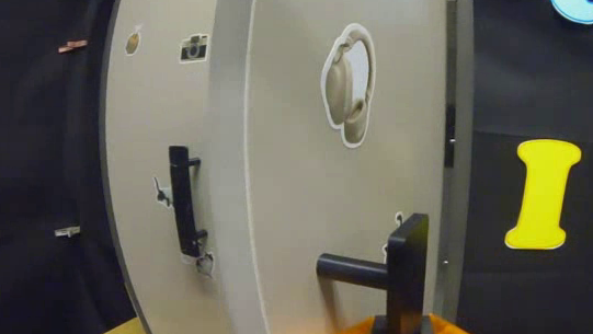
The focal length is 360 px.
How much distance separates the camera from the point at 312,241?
0.444 ft

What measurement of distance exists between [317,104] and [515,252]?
2.427 feet

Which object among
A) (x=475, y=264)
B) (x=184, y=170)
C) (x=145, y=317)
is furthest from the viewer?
(x=475, y=264)

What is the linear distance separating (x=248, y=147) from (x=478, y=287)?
79.5 centimetres

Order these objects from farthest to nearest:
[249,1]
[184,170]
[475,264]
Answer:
[475,264] > [184,170] > [249,1]

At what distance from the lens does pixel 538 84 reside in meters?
0.579

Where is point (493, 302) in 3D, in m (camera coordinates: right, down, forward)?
(0.446, 0.381, 0.683)

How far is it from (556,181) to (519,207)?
0.107 meters

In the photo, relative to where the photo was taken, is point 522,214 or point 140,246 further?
point 522,214

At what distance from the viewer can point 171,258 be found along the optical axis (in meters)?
0.432

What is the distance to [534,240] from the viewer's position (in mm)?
628

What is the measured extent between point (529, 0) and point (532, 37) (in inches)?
4.09

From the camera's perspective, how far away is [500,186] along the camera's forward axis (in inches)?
25.42

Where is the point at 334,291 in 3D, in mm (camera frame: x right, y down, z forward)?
(14, 63, 146)

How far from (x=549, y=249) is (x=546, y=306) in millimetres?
185

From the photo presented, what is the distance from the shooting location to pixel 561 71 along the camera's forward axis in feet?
1.813

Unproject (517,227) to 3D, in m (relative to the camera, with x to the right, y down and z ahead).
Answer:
(0.471, 0.156, 0.641)

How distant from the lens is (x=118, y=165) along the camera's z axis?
44.7 cm

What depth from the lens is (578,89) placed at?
54.2 centimetres

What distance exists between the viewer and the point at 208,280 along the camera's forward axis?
414mm

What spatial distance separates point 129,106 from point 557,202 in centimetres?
81.3

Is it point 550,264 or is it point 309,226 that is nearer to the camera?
point 309,226
